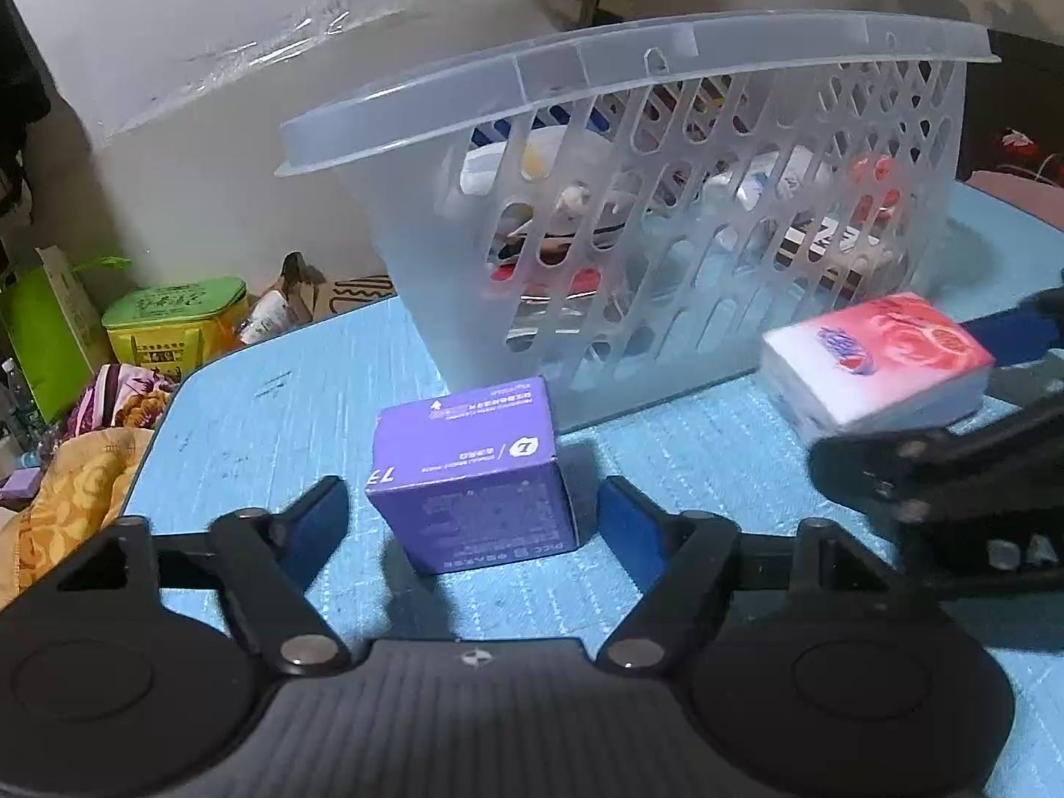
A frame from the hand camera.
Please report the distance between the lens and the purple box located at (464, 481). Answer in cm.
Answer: The purple box located at (464, 481) sits about 13.6 cm away.
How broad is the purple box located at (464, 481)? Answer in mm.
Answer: Roughly 50 mm.
